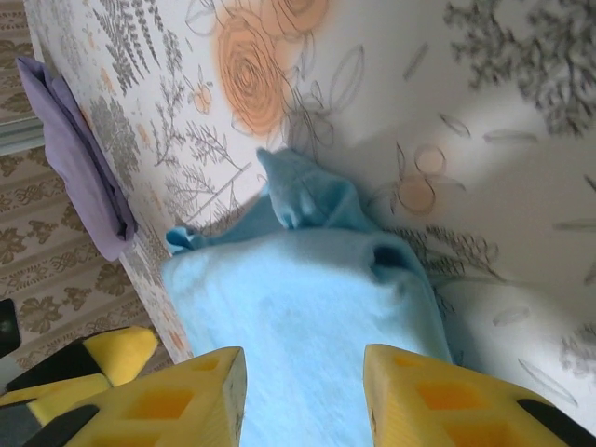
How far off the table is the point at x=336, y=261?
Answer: About 1.6 centimetres.
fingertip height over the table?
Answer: About 4.2 centimetres.
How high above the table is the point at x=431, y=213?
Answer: About 0.0 centimetres.
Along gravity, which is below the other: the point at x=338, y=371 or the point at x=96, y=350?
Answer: The point at x=338, y=371.
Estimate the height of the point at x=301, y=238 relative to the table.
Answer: About 1.5 centimetres.
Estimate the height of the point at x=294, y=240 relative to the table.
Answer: About 1.6 centimetres.
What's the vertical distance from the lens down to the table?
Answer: About 7.8 centimetres.
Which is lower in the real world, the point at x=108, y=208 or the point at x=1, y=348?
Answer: The point at x=108, y=208.
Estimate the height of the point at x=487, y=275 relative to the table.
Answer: About 0.0 centimetres.
